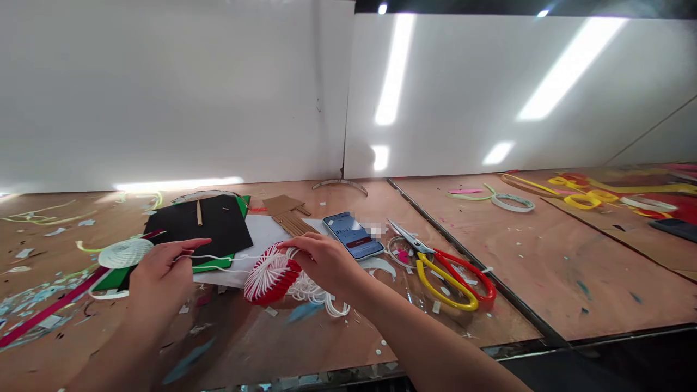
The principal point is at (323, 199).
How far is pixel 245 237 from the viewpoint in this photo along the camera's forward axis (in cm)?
38.8

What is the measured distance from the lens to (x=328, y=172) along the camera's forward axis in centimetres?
65.4

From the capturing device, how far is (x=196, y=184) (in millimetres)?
642

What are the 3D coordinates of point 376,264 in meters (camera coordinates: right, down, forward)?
(0.101, 0.164, 0.328)

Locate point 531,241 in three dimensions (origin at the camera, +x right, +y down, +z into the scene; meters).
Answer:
(0.463, 0.125, 0.383)

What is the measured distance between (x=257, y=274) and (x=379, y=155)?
544 mm

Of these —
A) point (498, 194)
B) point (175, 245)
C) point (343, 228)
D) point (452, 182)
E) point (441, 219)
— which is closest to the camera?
point (175, 245)

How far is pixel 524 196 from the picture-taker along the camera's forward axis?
0.553m

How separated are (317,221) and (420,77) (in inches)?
21.40

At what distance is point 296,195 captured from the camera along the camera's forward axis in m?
0.549

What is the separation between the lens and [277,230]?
40.8cm

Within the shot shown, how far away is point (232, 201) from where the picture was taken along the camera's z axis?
0.531 metres

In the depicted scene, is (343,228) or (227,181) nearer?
(343,228)

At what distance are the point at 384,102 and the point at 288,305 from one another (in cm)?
63.4

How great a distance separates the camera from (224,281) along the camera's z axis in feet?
0.983

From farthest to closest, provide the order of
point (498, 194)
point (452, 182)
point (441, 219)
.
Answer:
point (452, 182) → point (498, 194) → point (441, 219)

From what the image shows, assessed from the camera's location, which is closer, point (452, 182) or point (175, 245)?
point (175, 245)

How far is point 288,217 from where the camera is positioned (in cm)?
45.0

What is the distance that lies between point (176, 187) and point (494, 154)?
1.173m

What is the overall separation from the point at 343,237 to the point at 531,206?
0.569m

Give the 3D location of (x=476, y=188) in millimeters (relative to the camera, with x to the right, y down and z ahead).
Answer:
(525, -48, 592)

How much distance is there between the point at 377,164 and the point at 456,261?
1.362 feet
